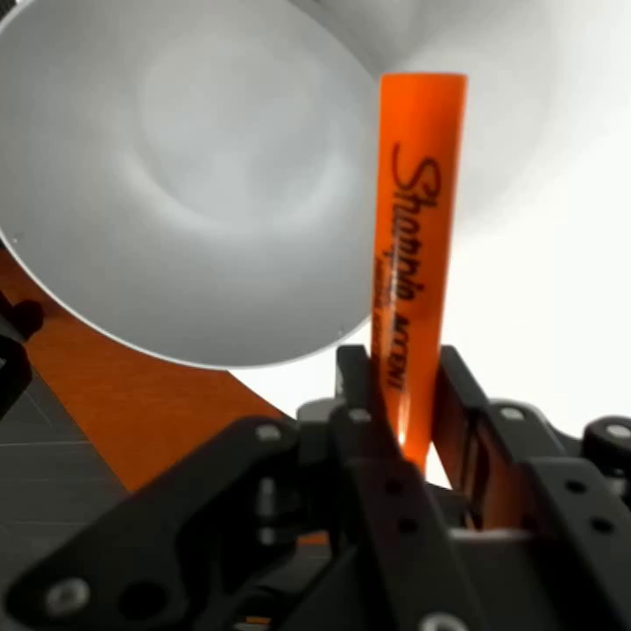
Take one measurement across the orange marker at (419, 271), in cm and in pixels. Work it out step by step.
Actual size ~ 1.6 cm
Opposite edges: (374, 267), (446, 274)
Size in the image = sqrt((446 - 374)**2 + (274 - 267)**2) = 72 px
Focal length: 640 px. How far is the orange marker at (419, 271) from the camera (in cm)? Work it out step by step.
Depth = focal length * actual size / size in the image = 640 * 1.6 / 72 = 14.2 cm
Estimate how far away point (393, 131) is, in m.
0.135
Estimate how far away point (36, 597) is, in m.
0.081
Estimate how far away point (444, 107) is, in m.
0.130
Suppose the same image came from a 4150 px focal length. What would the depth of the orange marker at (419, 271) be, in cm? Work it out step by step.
Depth = focal length * actual size / size in the image = 4150 * 1.6 / 72 = 92.2 cm
